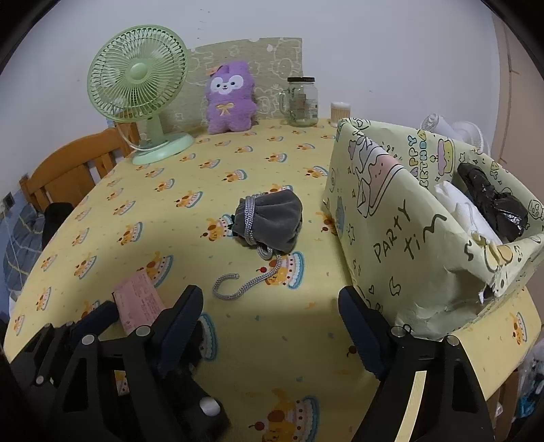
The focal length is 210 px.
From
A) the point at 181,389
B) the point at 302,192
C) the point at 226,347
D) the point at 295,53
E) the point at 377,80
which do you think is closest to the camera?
the point at 181,389

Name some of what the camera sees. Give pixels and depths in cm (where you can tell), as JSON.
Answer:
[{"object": "yellow party-print box", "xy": [391, 221], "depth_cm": 7.9}, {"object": "green desk fan", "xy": [143, 102], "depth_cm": 29.5}, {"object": "grey drawstring pouch", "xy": [272, 218], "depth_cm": 16.3}, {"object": "small swab pot", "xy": [340, 111], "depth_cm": 46.8}, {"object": "purple plush", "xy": [231, 99], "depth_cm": 44.9}, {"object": "glass jar", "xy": [303, 102]}]

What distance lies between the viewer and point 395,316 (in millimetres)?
76

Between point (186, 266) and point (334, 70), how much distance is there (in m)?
0.67

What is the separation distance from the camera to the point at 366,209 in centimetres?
10.5

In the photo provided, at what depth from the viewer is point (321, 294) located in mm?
145

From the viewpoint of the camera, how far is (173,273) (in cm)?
16.7

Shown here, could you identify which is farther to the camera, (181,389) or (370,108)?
(370,108)

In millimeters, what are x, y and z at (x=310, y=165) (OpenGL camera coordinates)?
(63, 104, -307)

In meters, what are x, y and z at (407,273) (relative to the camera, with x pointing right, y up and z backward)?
(0.054, -0.016, -0.068)

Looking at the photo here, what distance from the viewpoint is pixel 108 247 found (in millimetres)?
199

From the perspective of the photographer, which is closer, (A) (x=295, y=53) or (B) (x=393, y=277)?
(B) (x=393, y=277)

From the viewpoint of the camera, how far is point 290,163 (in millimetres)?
317

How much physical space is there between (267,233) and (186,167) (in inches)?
10.55

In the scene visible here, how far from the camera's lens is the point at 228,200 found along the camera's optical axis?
0.25m

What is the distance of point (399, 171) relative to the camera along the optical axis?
0.07m

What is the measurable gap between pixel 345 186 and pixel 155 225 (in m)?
0.21

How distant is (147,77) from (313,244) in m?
0.41
